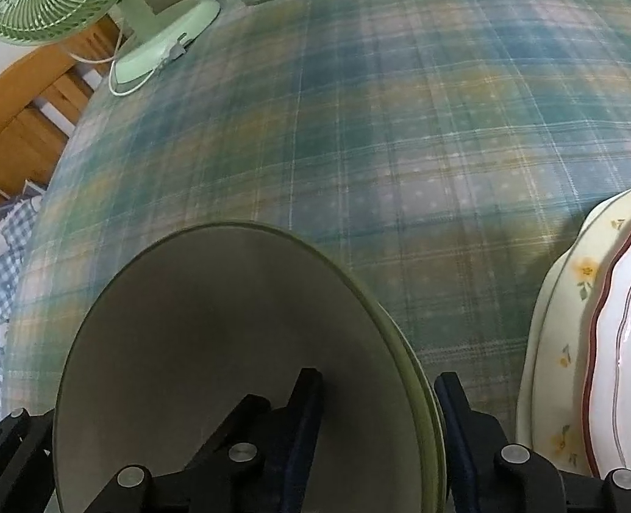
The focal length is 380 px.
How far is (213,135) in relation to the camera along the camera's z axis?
0.928 ft

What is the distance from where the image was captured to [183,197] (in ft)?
0.860

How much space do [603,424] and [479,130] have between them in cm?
17.9

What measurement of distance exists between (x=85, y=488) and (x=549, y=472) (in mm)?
146

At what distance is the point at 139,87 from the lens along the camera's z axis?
0.385 metres

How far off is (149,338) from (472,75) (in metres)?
0.252

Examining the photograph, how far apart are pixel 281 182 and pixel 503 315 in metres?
0.153

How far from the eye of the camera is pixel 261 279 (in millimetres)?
109

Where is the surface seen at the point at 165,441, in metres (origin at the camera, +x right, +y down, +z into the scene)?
(-0.061, 0.069, 0.125)

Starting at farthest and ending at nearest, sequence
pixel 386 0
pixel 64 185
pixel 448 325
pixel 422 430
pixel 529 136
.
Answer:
1. pixel 64 185
2. pixel 386 0
3. pixel 529 136
4. pixel 448 325
5. pixel 422 430

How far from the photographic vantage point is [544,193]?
6.89 inches

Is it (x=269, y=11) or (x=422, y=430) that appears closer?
(x=422, y=430)

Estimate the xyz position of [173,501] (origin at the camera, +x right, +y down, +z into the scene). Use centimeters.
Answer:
(-3.4, 5.1, 6.5)

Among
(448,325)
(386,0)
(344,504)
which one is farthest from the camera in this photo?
(386,0)

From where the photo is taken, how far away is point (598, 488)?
0.053m

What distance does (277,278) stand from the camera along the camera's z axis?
105mm

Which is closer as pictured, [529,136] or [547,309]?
[547,309]

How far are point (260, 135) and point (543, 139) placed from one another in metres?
0.191

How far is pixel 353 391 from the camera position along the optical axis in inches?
4.01

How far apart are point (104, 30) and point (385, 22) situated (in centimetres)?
50.1

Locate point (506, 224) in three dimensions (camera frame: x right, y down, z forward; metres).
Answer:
(0.097, -0.018, 0.175)

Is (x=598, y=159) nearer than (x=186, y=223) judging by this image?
Yes

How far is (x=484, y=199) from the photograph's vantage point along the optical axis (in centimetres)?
18.5
